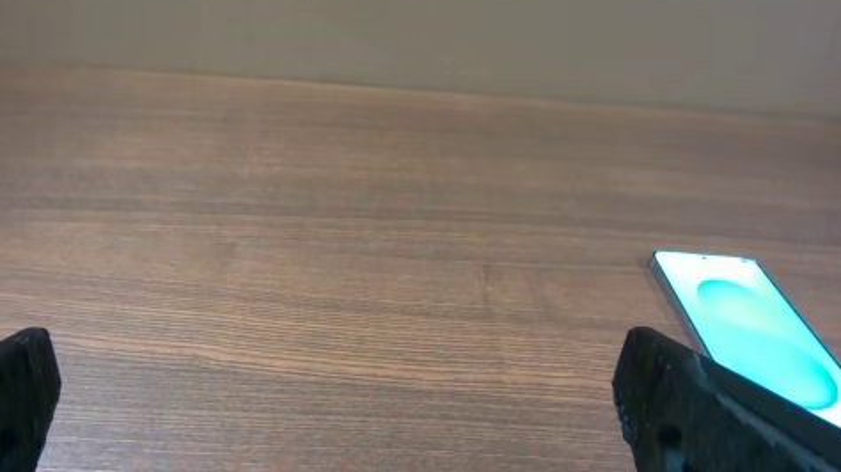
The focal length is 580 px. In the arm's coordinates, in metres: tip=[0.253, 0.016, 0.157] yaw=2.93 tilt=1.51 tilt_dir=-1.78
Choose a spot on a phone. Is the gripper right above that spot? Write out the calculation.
Phone: pixel (749, 330)
Spot straight below the gripper: below the picture
Error right in the picture ~ 0.246 m
Error up in the picture ~ 0.172 m
Picture right, in the arm's axes = (cos(yaw), sin(yaw)) = (cos(2.93), sin(2.93)) = (-0.978, 0.210)
Picture up, in the arm's axes = (-sin(yaw), cos(yaw)) = (-0.210, -0.978)
Move = error right * picture right + error up * picture up = 0.246 * (-0.978, 0.210) + 0.172 * (-0.210, -0.978) = (-0.277, -0.117) m
New position = tip + move = (0.253, 0.016) + (-0.277, -0.117) = (-0.024, -0.101) m
Length of the move = sqrt((-0.277)**2 + (-0.117)**2) = 0.301 m
Lined up (within 0.02 m)? 0.301 >= 0.02, so no
